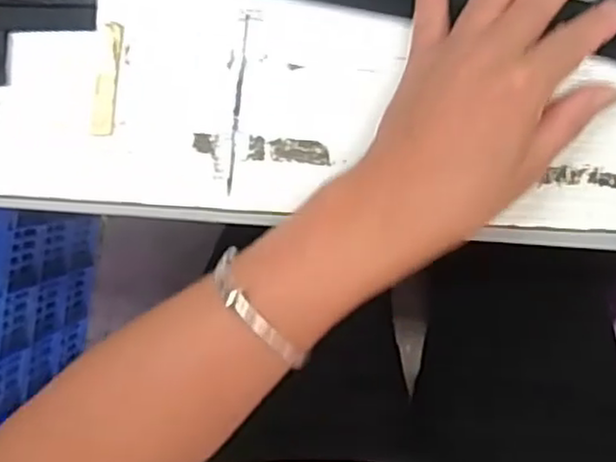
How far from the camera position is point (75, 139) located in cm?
36.3

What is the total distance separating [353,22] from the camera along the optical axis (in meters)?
0.345

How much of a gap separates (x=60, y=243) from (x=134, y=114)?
0.712m

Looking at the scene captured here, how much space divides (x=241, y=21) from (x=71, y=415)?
0.201 m

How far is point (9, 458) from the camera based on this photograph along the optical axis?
1.050 ft

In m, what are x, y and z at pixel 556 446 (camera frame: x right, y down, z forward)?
(0.168, 0.142, 0.478)

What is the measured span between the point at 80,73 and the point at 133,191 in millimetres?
67

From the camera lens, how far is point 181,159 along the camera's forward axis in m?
0.359

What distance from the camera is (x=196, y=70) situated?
35.4 cm

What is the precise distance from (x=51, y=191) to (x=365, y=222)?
0.175 metres

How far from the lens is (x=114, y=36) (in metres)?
0.355

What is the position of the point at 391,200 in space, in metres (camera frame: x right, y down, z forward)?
(0.037, -0.014, 0.297)

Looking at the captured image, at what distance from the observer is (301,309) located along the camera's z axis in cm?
31.1

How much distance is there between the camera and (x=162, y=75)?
356mm

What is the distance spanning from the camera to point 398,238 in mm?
298

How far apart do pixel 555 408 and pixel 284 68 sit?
1.006 feet

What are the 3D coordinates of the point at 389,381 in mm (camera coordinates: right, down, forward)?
(64, 111, 545)

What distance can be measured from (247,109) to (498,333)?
271 millimetres
